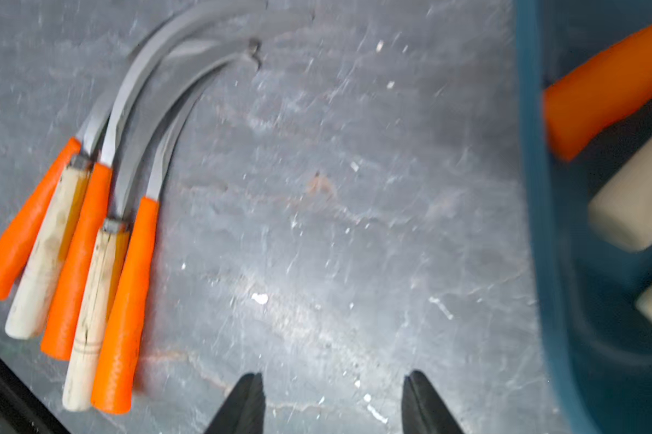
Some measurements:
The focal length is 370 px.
Input: In the wrist cam view, is the blade at <223, 7> up or down from where the gripper points, and by how much? Report lengths in centimetres. Roughly is fine.
Output: up: 8 centimetres
Input: Forward gap along the gripper's pointing direction between gripper tips and the outermost wooden-handled sickle at <110, 242>? Report lengths in centimetres. Roughly is fine.
Output: roughly 16 centimetres
Input: Project the fingertip-to-outermost wooden handle at <30, 305> vector onto the approach axis: how long is it? Report lengths in centimetres. Roughly is fine.
Output: roughly 15 centimetres
